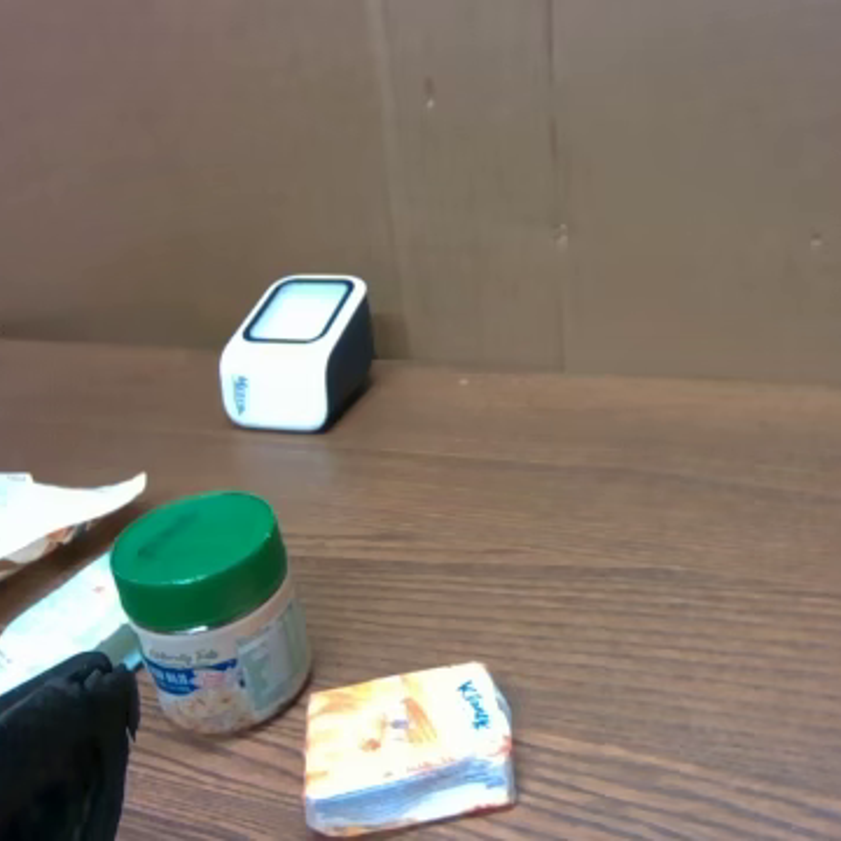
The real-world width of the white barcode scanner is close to eleven centimetres.
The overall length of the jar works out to ten centimetres.
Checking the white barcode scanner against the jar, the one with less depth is the jar.
